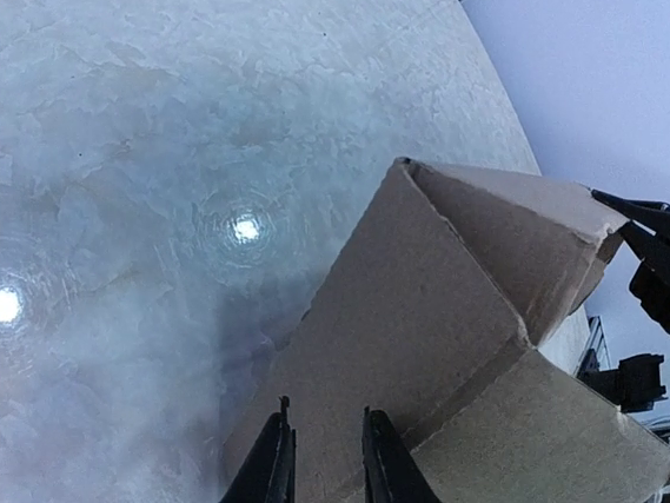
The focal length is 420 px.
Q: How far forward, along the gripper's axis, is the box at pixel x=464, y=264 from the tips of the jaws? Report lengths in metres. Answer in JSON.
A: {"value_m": 0.016}
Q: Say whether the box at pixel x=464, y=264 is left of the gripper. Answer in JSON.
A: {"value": false}
